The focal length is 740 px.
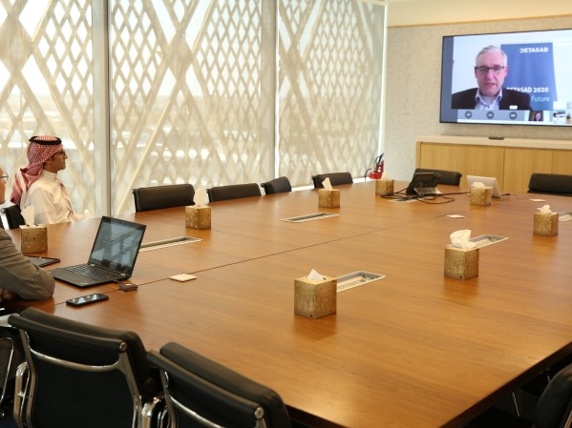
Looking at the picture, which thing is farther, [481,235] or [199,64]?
[199,64]

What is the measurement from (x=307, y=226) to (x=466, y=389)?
88.5 inches

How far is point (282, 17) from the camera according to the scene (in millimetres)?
7661

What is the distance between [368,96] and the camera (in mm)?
9166

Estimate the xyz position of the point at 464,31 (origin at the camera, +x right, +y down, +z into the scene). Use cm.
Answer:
(200, -204, 831)

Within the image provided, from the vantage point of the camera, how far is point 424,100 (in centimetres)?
883

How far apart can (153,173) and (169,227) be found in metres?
2.82

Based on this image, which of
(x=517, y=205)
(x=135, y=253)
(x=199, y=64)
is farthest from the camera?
(x=199, y=64)

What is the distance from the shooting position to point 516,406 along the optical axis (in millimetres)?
2802

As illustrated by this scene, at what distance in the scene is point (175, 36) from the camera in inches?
260

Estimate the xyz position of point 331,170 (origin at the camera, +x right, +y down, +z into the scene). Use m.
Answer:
(0.54, -0.52, 8.68)

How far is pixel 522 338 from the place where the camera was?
6.86 ft

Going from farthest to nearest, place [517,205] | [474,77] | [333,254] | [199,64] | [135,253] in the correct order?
[474,77], [199,64], [517,205], [333,254], [135,253]

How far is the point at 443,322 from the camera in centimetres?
223

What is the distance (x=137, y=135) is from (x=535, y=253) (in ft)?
13.1

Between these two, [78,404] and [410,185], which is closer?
[78,404]

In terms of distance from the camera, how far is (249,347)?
6.51ft

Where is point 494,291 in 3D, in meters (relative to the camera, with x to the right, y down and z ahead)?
(0.73, 0.27, 2.62)

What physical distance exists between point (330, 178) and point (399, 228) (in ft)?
6.66

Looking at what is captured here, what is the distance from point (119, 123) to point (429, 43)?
4.13 meters

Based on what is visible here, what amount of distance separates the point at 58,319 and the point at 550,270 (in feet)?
6.40

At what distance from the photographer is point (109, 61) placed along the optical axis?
19.9 ft

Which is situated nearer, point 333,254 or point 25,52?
point 333,254
